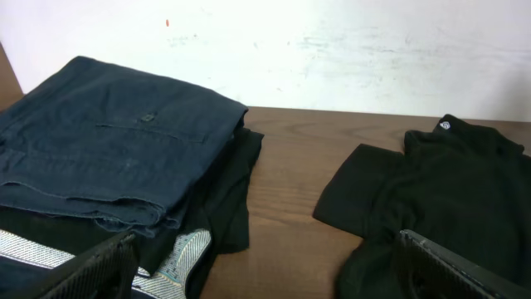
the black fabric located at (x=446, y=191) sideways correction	right 25.4 cm
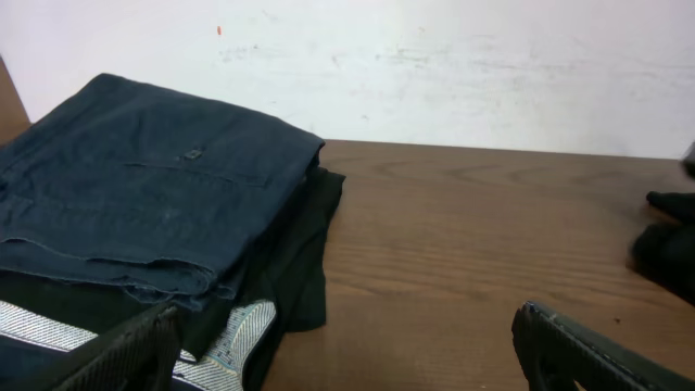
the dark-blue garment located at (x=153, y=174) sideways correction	left 15.2 cm
